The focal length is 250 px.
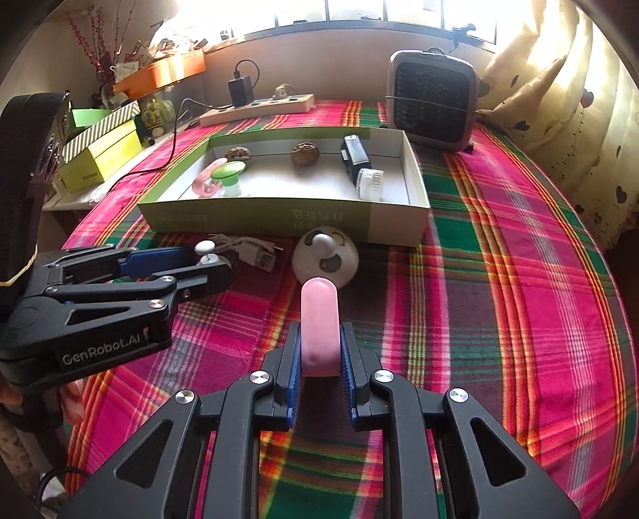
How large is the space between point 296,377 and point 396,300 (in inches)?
3.22

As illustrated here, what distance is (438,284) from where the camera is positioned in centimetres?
14.5

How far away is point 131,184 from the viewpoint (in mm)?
303

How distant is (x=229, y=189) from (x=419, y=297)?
0.18m

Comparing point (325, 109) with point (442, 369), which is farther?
point (325, 109)

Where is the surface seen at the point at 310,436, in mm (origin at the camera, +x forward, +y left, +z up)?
(97, 3, -79)

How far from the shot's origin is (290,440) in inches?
3.76

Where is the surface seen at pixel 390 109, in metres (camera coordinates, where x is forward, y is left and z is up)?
(0.259, -0.094, 0.204)

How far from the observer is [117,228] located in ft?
0.74

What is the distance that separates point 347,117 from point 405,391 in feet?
1.41

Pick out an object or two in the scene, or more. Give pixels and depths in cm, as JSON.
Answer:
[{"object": "pink rounded plastic clip", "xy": [320, 319], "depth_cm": 11.0}, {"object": "plaid-covered bench", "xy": [519, 280], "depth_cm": 13.8}]

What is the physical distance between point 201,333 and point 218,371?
28 millimetres

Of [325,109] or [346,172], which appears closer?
[346,172]

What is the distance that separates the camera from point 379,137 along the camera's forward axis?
0.769 feet

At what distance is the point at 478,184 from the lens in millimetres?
218

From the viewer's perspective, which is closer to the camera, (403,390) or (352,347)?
(403,390)

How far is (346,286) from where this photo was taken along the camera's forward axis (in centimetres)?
15.0

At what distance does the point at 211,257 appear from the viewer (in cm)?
14.5
